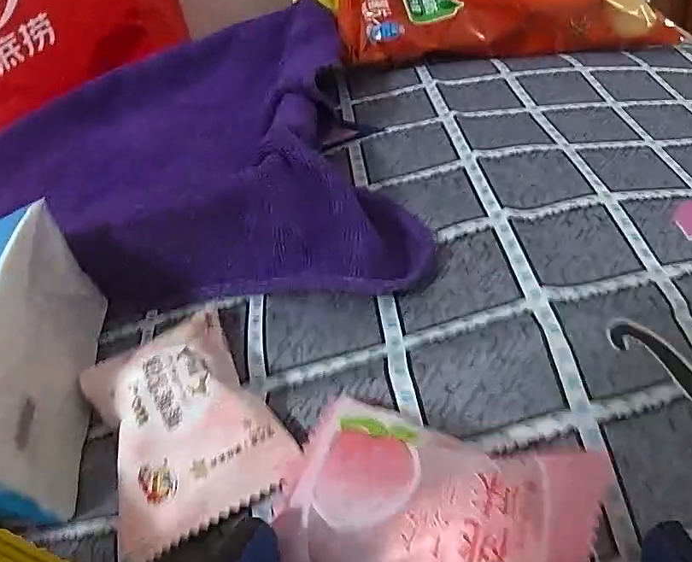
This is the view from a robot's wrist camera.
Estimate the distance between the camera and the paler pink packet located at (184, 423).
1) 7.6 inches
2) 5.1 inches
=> 2
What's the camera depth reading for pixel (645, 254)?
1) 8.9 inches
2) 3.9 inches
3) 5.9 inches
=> 3
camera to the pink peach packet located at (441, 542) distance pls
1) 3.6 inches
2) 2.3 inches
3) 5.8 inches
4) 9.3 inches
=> 1
